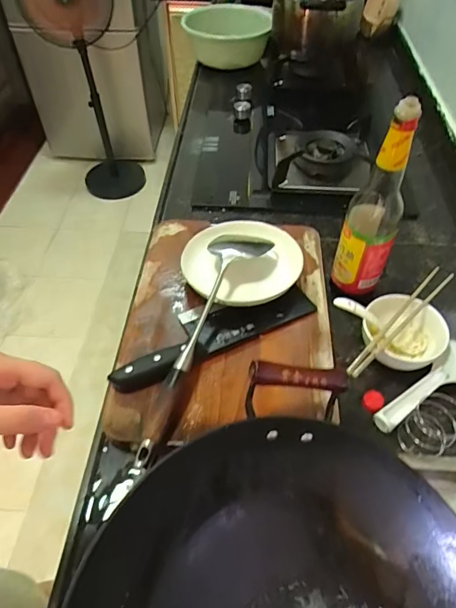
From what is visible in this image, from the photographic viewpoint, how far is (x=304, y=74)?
108.1 centimetres

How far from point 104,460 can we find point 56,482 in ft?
2.926

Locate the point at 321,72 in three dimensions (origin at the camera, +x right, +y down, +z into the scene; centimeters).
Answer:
(23.4, -58.0, 107.5)

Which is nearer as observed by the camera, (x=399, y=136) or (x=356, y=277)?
(x=399, y=136)

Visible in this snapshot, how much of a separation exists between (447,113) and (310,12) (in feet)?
1.238

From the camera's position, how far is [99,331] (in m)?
1.494

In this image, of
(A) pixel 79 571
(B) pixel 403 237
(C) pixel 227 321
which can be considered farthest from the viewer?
(B) pixel 403 237

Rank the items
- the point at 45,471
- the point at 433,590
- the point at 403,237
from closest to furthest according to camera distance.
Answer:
the point at 433,590
the point at 403,237
the point at 45,471

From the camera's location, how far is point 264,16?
1045 millimetres

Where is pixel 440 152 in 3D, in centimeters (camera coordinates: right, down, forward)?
(47.3, -33.6, 94.5)

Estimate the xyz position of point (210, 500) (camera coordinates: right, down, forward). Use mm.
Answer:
(-18, 207, 448)

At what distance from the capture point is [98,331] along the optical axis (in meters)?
1.500

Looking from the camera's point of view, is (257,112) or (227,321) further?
(257,112)

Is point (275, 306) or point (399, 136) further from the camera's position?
point (275, 306)

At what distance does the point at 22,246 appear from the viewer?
1780mm

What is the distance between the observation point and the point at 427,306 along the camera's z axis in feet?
1.891

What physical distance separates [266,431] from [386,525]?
7.07 inches

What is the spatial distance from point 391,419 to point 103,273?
1.384 meters

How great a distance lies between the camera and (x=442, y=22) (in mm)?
1165

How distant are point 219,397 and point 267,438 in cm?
9.8

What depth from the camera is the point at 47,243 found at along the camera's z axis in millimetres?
1770

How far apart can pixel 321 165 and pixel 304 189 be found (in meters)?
0.068

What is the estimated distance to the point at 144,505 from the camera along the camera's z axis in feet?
1.422
